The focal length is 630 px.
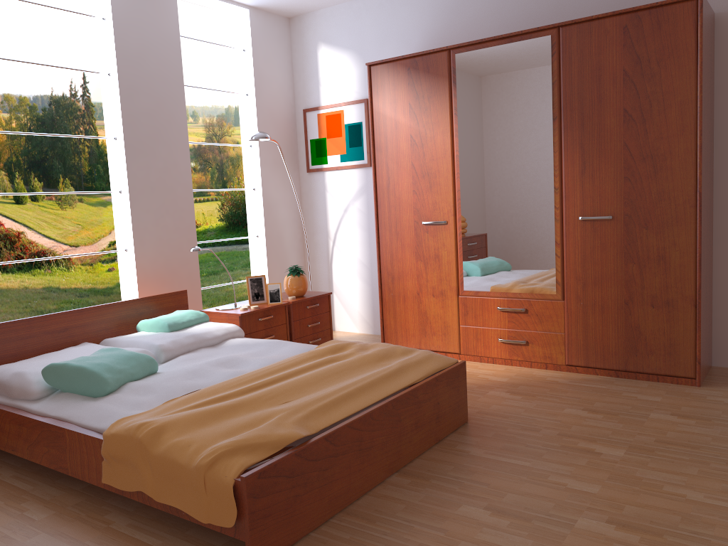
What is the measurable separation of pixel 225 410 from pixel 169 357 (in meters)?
1.07

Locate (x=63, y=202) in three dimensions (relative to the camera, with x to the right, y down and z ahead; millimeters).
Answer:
(-2728, -642, 5726)

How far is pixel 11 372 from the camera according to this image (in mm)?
2805

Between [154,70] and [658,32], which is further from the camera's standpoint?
[154,70]

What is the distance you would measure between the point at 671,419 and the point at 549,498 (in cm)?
103

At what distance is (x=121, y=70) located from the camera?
12.9 feet

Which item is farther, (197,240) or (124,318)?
(197,240)

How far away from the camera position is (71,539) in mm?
2098

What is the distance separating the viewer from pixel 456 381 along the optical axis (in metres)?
2.88

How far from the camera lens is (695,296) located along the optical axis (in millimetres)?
3284

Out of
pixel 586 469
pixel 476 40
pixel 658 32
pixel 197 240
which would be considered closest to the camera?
pixel 586 469

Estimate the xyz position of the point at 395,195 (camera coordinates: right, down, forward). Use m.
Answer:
(0.21, -0.53, 4.26)

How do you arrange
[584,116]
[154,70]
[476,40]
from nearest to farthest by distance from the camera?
[584,116], [476,40], [154,70]

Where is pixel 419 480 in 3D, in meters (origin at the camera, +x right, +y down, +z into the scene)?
(0.21, 0.79, 2.40)

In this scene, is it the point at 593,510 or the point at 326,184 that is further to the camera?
the point at 326,184

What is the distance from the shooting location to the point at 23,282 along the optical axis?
5503 mm

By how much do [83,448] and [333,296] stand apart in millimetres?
3096

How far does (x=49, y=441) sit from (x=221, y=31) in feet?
17.1

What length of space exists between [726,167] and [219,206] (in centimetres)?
477

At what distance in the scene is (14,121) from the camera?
17.7 feet

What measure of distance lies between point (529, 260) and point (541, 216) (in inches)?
10.7

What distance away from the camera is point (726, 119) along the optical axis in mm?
3500

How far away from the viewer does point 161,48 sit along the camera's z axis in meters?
4.17
